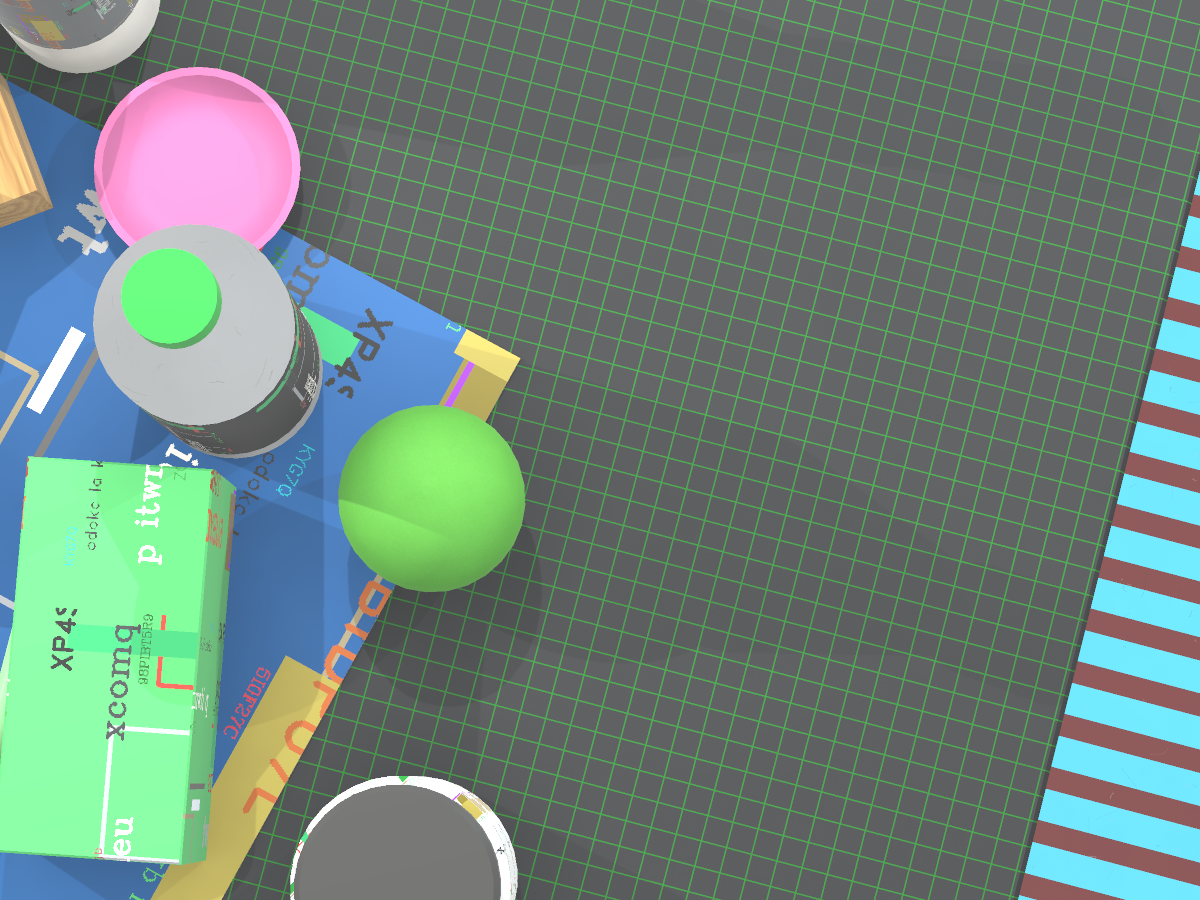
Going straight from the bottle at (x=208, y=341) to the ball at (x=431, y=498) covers 4.9 inches.
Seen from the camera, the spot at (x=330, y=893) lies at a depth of 41.6 inches.
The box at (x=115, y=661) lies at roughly 43.8 inches from the camera.
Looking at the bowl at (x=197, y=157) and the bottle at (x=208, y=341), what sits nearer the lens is the bottle.
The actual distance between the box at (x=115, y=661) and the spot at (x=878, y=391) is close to 11.7 inches.
